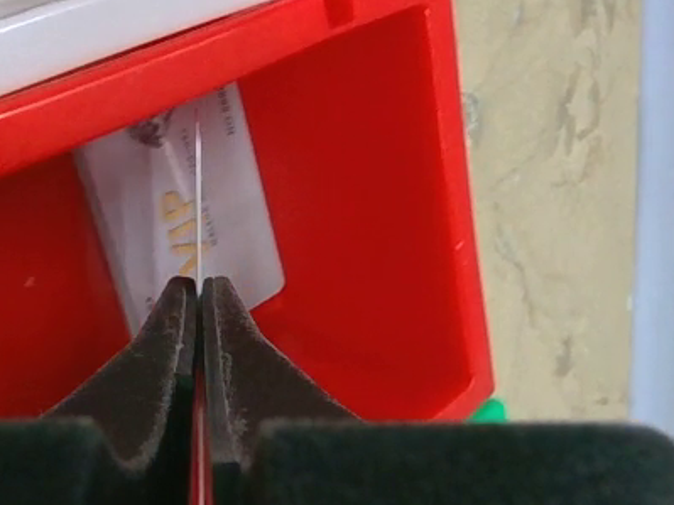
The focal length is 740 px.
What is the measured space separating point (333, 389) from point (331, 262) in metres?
0.037

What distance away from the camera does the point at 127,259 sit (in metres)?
0.205

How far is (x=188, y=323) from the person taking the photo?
113 millimetres

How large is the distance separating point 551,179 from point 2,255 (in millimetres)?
265

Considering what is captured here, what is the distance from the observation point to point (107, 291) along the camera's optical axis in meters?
0.204

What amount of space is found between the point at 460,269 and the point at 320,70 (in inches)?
2.41

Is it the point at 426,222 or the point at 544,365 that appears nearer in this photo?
the point at 426,222

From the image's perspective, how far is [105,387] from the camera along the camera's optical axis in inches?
3.37

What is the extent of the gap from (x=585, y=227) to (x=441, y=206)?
0.234 meters

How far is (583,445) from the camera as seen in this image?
1.45 inches

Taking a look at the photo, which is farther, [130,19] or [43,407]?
[43,407]

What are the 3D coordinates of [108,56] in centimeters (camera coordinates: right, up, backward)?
(-3.7, 3.2, -11.3)

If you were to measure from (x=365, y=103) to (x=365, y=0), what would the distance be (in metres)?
0.038

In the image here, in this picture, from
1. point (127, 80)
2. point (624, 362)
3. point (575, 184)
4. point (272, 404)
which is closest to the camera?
point (272, 404)

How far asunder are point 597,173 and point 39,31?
1.112 ft

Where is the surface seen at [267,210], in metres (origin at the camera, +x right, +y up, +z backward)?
(-0.023, 0.014, -0.235)

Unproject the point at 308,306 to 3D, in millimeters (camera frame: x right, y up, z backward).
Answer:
(-10, -17, -239)

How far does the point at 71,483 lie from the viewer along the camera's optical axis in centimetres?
3.2

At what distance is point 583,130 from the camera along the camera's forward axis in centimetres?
37.7

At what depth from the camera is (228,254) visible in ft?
0.749

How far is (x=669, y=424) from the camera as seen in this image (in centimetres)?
50.2

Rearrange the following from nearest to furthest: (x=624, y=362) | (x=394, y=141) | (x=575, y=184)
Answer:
(x=394, y=141) → (x=575, y=184) → (x=624, y=362)
